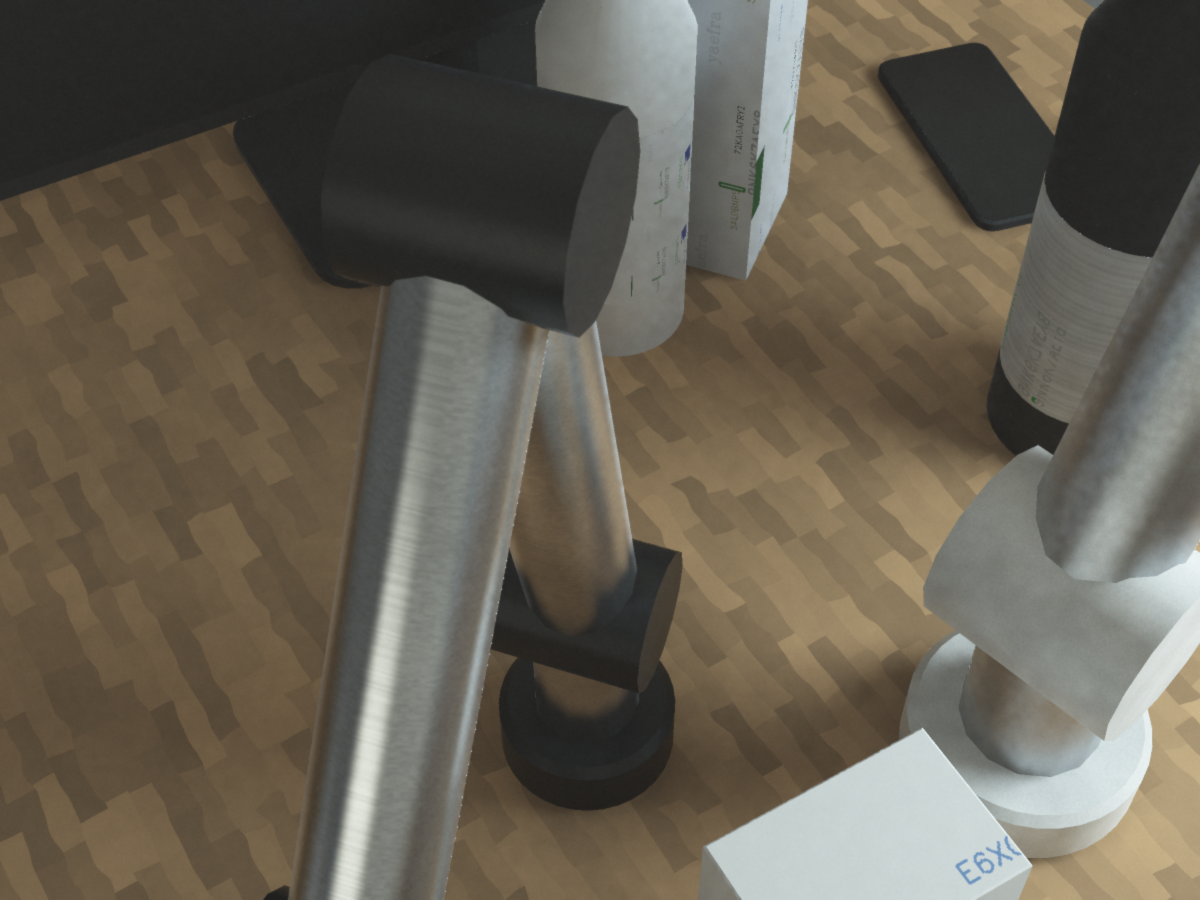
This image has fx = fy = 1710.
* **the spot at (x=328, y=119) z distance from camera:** 103.2 cm.
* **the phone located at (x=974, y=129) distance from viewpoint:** 102.7 cm.
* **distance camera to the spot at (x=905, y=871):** 56.3 cm.
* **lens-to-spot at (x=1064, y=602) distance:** 63.2 cm.
